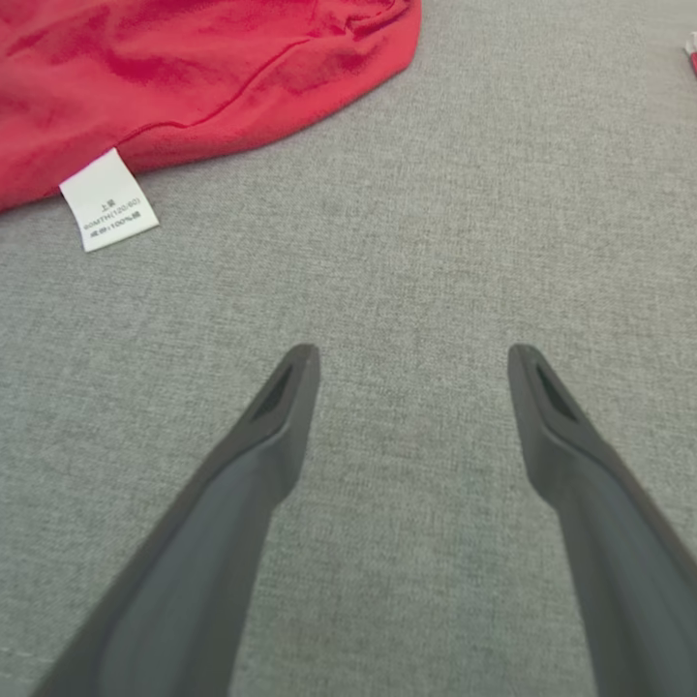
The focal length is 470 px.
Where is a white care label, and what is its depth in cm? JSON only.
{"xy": [104, 195], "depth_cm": 16.9}
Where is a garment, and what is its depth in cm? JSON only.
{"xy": [177, 80], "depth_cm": 18.7}
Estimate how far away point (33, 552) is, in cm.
12.1
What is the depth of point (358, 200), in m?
0.18
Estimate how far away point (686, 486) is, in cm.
13.2
